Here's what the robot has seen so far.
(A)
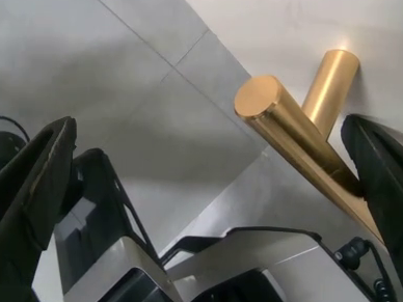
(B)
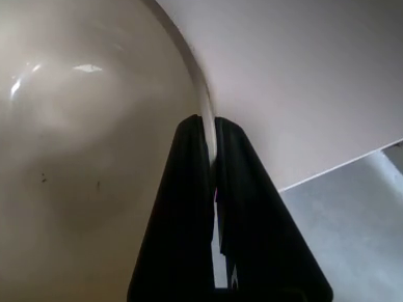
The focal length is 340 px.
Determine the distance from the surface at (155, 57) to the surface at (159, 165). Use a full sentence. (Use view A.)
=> The segment joining the surface at (155, 57) and the surface at (159, 165) has a length of 0.268 m.
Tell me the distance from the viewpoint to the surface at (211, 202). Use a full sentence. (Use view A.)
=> In camera coordinates, the surface at (211, 202) has a depth of 0.941 m.
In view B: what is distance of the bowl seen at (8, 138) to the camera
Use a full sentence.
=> The scene depth at the bowl seen at (8, 138) is 0.170 m.
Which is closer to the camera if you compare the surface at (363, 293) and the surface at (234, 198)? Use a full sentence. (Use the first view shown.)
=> Comparing the surface at (363, 293) and the surface at (234, 198), the smaller distance from the camera belongs to the surface at (363, 293).
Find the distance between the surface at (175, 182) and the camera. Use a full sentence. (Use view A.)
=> The scene depth at the surface at (175, 182) is 0.837 m.
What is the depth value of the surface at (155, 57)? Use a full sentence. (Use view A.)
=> Seen from the camera, the surface at (155, 57) lies at a depth of 0.617 m.
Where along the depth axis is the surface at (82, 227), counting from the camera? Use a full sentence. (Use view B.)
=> By my estimate, the surface at (82, 227) is 0.171 m from the camera.
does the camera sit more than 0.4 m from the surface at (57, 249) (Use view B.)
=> no
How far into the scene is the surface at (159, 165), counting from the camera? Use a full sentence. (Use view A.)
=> The estimated depth of the surface at (159, 165) from the camera is 0.786 m.
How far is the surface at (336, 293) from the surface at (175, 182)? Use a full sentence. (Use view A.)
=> Measured point to point, the surface at (336, 293) and the surface at (175, 182) are 0.417 m apart.
